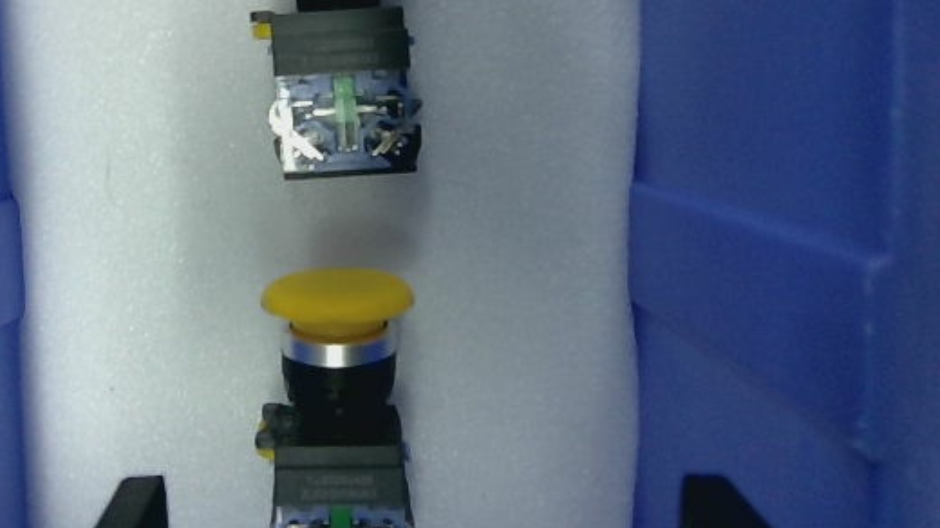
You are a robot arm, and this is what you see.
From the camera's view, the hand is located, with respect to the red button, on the right.
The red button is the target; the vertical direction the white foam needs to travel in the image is up.
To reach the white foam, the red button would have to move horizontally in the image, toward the left.
